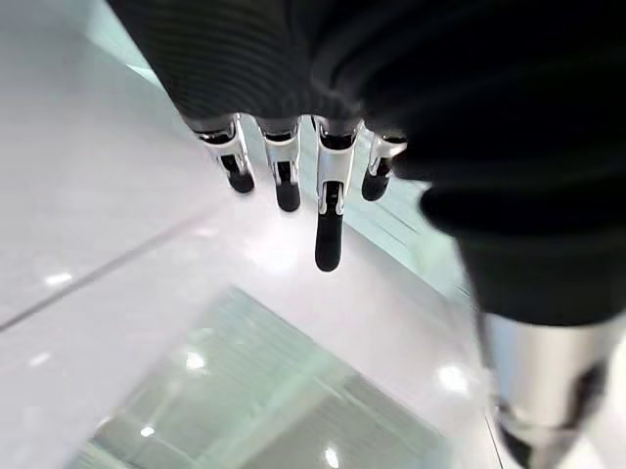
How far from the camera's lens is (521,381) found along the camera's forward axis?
88mm

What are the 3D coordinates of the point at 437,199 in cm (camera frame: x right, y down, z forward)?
(2.4, -1.1, 6.3)

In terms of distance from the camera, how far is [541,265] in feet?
0.178

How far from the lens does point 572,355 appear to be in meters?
0.073

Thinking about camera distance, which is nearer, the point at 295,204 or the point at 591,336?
the point at 591,336

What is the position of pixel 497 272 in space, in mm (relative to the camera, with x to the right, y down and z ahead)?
(37, 4, 64)

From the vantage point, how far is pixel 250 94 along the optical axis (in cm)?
7.8

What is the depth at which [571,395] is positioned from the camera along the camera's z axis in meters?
0.082

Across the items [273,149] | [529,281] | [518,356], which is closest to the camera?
[529,281]

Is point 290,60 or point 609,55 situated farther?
point 290,60

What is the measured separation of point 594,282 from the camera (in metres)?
0.048

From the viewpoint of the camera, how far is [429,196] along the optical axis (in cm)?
6.7

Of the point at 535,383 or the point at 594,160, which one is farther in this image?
the point at 535,383

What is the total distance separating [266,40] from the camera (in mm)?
61

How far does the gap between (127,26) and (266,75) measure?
0.105 feet

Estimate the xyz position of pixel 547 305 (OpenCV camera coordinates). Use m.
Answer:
(0.042, 0.010, 0.056)

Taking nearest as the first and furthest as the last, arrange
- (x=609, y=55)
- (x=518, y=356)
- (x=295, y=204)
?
1. (x=609, y=55)
2. (x=518, y=356)
3. (x=295, y=204)

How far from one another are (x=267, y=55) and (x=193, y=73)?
23 mm

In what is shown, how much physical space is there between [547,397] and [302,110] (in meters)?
0.105

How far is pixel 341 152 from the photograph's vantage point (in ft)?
0.467

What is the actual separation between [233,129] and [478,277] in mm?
106
